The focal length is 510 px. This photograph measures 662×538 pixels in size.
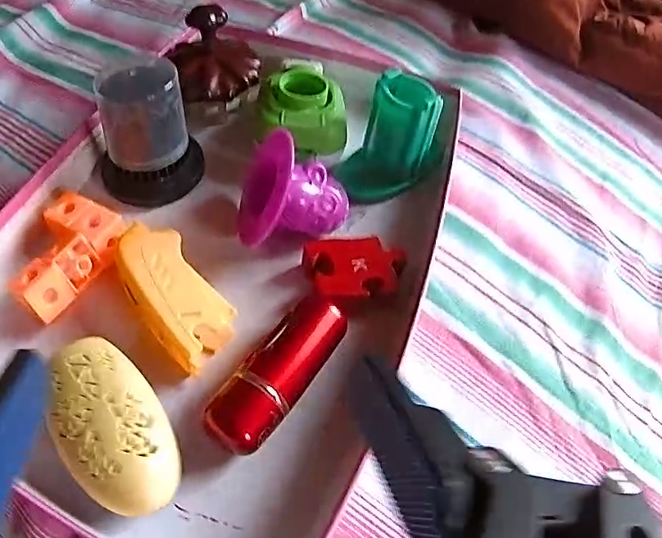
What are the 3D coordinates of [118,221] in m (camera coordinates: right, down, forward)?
(-0.096, -0.021, 0.213)

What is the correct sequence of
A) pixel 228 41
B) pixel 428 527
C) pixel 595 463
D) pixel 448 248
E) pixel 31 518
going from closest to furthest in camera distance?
1. pixel 428 527
2. pixel 31 518
3. pixel 595 463
4. pixel 448 248
5. pixel 228 41

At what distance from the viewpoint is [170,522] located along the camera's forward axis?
167 mm

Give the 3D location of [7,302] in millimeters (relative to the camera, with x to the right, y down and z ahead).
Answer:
(-149, 19, 201)

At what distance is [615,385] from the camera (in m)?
0.237

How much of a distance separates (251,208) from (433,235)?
86 mm

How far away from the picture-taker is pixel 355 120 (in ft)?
1.006

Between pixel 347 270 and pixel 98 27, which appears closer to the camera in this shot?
pixel 347 270

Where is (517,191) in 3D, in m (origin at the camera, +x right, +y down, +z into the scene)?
(0.118, -0.044, 0.298)

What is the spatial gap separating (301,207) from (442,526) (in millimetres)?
168

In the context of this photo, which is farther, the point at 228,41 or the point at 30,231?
the point at 228,41

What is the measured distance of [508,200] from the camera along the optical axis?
292mm

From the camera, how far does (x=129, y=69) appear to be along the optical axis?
21.1 cm

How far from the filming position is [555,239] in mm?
284

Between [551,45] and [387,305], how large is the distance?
1.034 feet

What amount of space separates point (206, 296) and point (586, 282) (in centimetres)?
21.4

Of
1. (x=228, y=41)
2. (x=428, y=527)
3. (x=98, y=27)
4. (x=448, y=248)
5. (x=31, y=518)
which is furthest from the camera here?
(x=98, y=27)

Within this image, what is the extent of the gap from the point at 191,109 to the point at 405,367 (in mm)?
196

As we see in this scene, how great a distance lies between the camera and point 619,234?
300 mm

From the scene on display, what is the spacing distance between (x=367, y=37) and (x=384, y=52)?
0.078 feet

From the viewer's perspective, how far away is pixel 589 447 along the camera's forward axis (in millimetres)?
215

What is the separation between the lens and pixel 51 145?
270 mm

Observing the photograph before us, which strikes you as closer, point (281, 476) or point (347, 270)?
point (281, 476)
